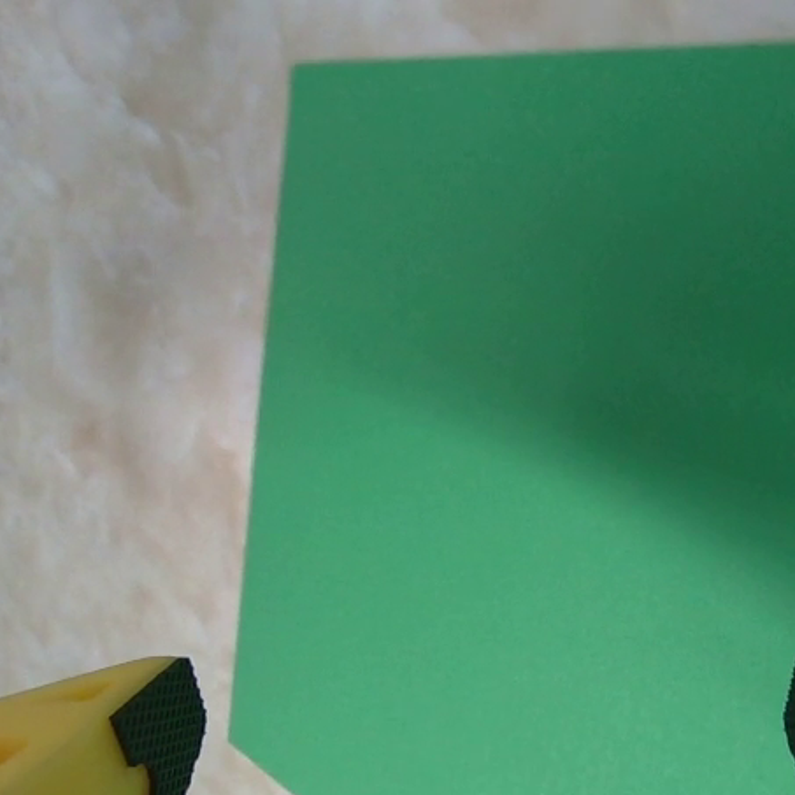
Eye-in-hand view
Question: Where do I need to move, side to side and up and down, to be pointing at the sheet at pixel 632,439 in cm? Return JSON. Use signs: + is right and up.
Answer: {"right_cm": 2.5, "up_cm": 1.6}

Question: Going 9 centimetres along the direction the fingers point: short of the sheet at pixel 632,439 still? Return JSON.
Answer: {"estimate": false}

